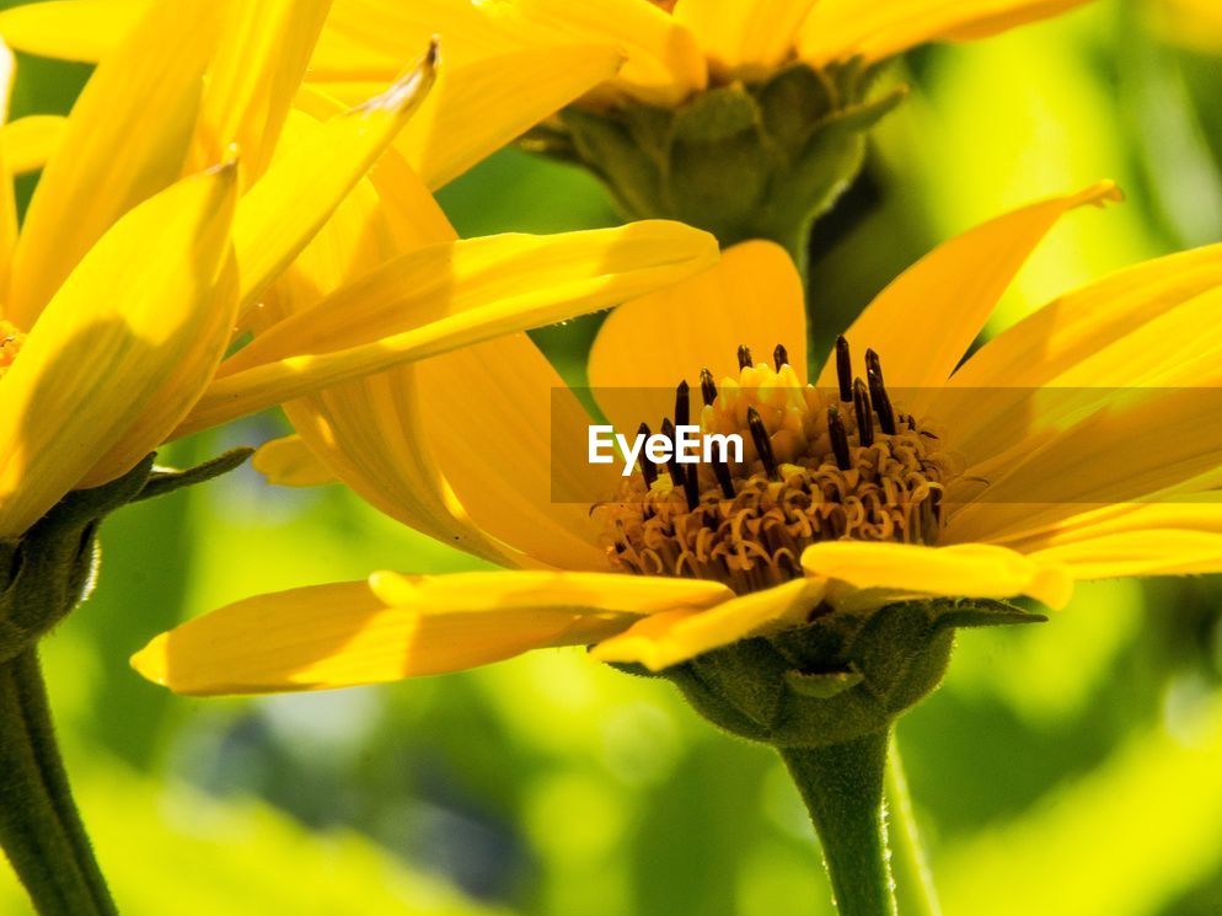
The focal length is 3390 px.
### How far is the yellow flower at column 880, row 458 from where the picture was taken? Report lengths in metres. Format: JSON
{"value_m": 0.165}

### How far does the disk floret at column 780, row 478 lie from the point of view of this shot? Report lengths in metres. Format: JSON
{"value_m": 0.165}

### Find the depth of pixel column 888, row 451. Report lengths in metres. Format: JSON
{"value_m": 0.165}

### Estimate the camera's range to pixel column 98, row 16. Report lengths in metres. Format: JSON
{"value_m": 0.167}

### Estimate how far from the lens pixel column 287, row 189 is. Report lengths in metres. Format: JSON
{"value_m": 0.134}

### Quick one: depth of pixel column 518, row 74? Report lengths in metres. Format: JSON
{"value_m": 0.151}

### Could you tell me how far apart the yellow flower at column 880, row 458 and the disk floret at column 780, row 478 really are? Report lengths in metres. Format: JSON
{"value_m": 0.005}

